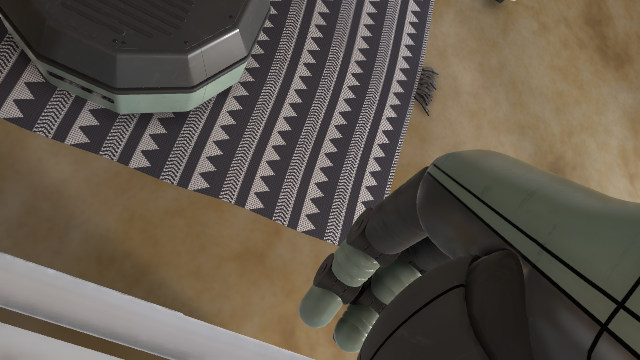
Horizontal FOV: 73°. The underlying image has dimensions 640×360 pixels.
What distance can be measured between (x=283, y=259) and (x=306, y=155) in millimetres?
292

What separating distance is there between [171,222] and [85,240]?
186 mm

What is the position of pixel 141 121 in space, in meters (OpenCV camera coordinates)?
(-0.440, -0.144, 1.065)

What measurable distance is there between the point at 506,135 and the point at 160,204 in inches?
44.94

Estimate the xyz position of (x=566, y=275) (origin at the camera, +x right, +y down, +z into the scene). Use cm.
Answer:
(4.2, 1.6, 7.4)

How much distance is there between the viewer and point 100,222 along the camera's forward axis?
3.236 feet

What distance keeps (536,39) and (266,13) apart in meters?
1.152

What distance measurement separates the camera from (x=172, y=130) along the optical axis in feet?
3.563

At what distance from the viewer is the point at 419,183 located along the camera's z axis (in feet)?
0.520

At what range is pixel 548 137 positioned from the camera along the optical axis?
1.561 m

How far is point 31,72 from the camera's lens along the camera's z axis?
1.001 m

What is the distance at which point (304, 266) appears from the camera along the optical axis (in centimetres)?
113.2

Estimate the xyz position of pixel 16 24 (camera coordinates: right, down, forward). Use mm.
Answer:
(-584, -299, 832)

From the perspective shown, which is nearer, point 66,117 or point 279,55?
point 66,117

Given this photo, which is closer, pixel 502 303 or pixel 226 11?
pixel 502 303

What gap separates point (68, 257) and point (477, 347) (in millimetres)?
1052

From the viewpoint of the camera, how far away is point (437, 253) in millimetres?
185

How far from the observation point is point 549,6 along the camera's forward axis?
5.680 ft

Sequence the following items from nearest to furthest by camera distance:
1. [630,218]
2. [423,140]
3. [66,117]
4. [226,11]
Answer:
[630,218] → [226,11] → [66,117] → [423,140]

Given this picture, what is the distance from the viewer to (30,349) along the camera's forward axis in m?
0.266

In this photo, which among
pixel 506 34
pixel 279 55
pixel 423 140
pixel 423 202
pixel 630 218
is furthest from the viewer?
pixel 506 34

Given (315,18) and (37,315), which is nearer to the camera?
(37,315)

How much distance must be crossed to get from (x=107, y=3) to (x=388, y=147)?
811mm
